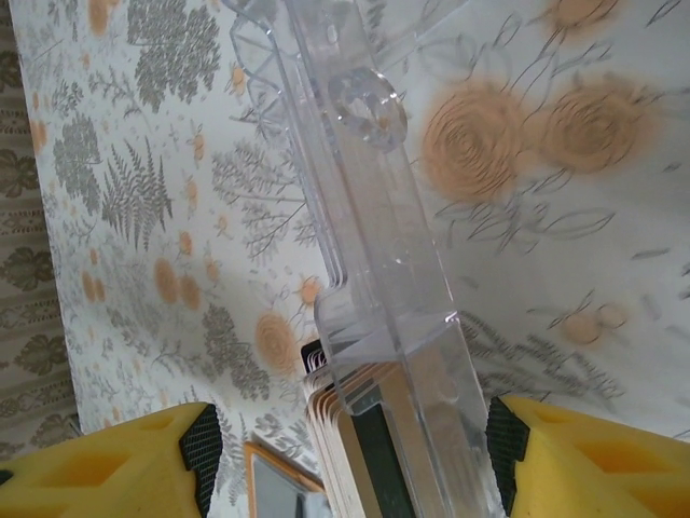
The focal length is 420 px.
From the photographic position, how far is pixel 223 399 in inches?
12.94

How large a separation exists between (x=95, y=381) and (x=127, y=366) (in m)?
0.14

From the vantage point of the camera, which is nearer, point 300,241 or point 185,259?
point 300,241

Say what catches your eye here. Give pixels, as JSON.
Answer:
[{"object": "clear box", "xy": [367, 215]}]

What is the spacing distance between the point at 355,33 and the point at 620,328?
154mm

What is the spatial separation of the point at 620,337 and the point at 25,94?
2.267 ft

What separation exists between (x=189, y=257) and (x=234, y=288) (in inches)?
2.38

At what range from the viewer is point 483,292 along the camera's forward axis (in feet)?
0.55

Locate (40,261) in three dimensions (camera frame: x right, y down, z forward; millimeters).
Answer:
(-470, 5, 636)

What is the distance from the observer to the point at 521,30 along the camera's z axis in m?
0.14

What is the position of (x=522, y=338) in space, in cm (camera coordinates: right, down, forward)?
(6.7, 3.0, 16.1)

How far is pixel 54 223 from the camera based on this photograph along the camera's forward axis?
559 millimetres

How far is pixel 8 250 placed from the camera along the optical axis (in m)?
0.60

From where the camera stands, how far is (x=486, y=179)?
15.9cm

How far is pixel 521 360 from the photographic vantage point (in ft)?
0.53

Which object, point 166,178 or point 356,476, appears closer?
point 356,476

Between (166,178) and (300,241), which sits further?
(166,178)

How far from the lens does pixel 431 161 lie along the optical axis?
173 millimetres
